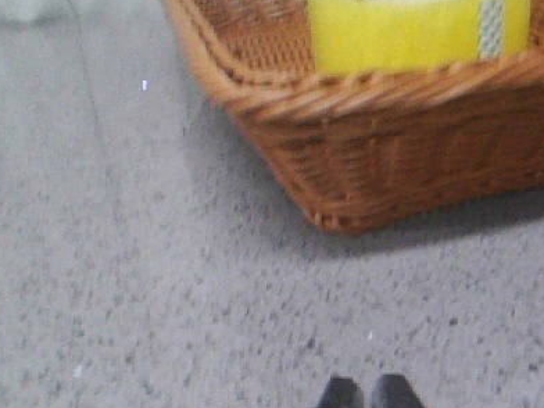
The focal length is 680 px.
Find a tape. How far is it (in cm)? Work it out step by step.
Position in the image: (390, 17)
Opposite edges: (310, 21), (529, 9)
Apparent size = sqrt((529 - 310)^2 + (21 - 9)^2) = 219 px
Actual size: about 10.2 cm
Distance = focal length * actual size / apparent size = 680 * 10.2 / 219 = 31.7 cm
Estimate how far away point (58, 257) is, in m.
0.260
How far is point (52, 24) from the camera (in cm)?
56.7
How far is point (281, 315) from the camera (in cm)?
22.3
